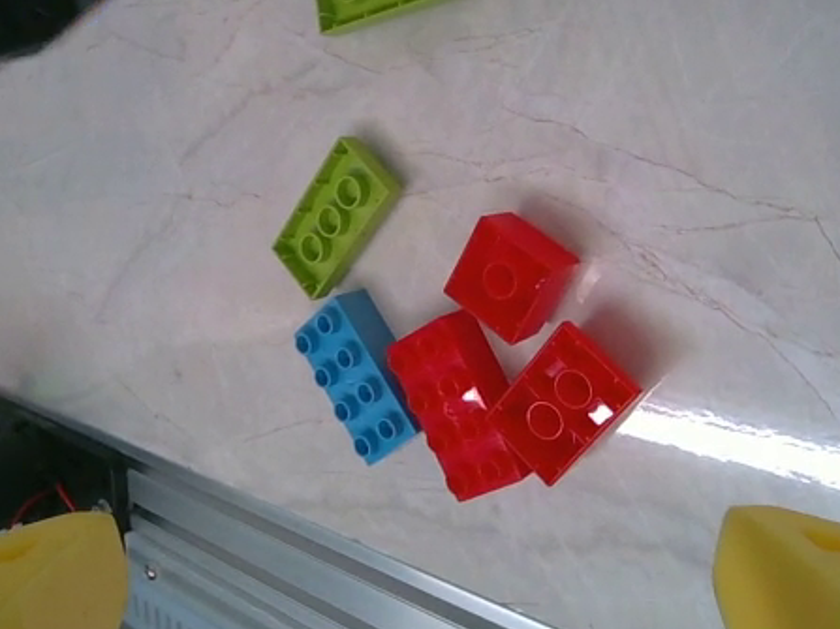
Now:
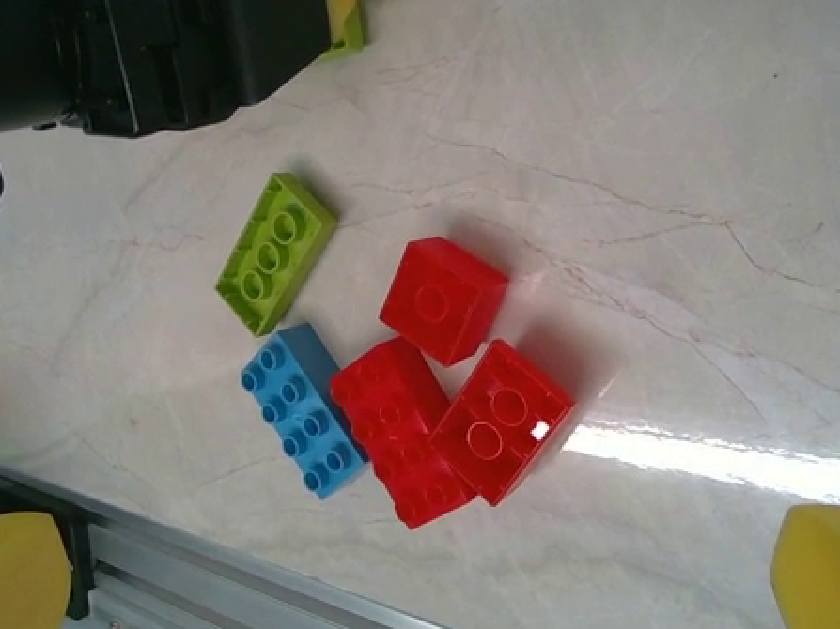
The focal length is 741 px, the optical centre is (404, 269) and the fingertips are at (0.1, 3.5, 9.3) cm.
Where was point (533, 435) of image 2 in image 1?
[592, 418]
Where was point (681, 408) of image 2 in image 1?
[750, 402]
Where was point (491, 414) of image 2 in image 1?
[553, 394]
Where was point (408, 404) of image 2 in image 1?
[467, 379]
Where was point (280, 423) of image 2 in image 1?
[333, 387]
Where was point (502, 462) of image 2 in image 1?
[561, 443]
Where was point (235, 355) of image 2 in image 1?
[287, 316]
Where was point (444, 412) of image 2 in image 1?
[504, 389]
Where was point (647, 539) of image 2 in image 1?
[701, 529]
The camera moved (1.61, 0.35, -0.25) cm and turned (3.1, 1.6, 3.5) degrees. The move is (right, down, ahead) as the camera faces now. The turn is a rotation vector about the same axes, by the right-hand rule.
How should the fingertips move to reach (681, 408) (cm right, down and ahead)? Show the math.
In image 1: (750, 402)
Lens distortion: small
Corrected for the turn = (750, 402) rotated by (-3.1, -1.6, -3.5) degrees = (737, 421)
Parallax in x = 737 − 681 = 56 px
Pixels from centre = 737 − 404 = 333 px
Depth = (focal length × move right − pixels from centre × move ahead) ÷ parallax = (741 × 1.61 − 333 × (-0.25)) ÷ 56 = (1193.01 − (-83.25)) ÷ 56 = 1276.26 ÷ 56 = 22.8 cm
Right of the camera = (x − centre x) × depth ÷ focal length = (681 − 404) × 22.8 ÷ 741 = 8.5 cm
Down from the camera = (y − centre y) × depth ÷ focal length = (408 − 269) × 22.8 ÷ 741 = 4.3 cm
Offset = (right, down, depth) − fingertips = (8.5, 4.3, 22.8) − (0.1, 3.5, 9.3) = (8.4, 0.8, 13.5) cm
Between the fingers? no
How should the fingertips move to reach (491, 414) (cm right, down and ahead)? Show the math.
In image 1: (553, 394)
Lens distortion: small
Corrected for the turn = (553, 394) rotated by (-3.1, -1.6, -3.5) degrees = (542, 426)
Parallax in x = 542 − 491 = 51 px
Pixels from centre = 542 − 404 = 138 px
Depth = (focal length × move right − pixels from centre × move ahead) ÷ parallax = (741 × 1.61 − 138 × (-0.25)) ÷ 51 = (1193.01 − (-34.5)) ÷ 51 = 1227.51 ÷ 51 = 24.1 cm
Right of the camera = (x − centre x) × depth ÷ focal length = (491 − 404) × 24.1 ÷ 741 = 2.8 cm
Down from the camera = (y − centre y) × depth ÷ focal length = (414 − 269) × 24.1 ÷ 741 = 4.7 cm
Offset = (right, down, depth) − fingertips = (2.8, 4.7, 24.1) − (0.1, 3.5, 9.3) = (2.7, 1.2, 14.8) cm
Between the fingers? no
